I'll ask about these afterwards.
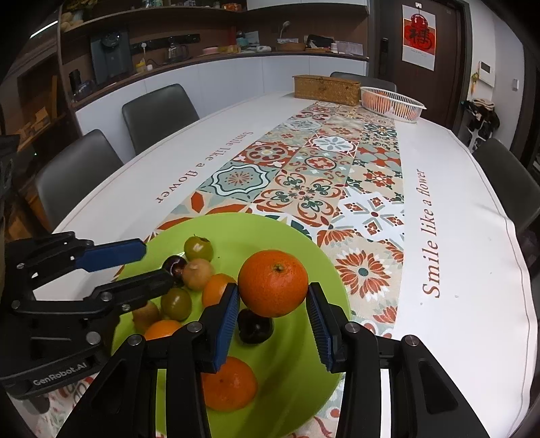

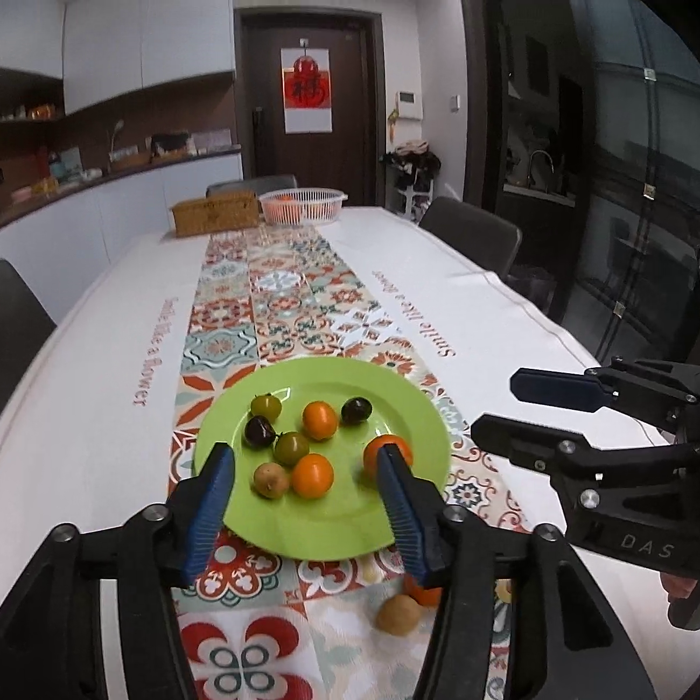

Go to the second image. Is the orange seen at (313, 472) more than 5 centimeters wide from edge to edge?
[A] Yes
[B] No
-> B
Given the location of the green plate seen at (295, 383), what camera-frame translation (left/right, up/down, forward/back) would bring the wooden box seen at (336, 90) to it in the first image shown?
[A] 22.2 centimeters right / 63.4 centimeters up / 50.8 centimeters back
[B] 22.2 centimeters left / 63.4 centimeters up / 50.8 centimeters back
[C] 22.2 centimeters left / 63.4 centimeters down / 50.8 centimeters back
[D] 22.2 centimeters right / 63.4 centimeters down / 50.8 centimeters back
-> C
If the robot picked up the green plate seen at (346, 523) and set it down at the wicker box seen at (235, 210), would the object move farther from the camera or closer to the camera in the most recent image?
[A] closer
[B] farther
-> B
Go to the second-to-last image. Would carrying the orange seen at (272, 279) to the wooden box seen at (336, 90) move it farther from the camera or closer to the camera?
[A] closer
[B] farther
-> B
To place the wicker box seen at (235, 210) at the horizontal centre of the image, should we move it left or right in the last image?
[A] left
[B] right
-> B
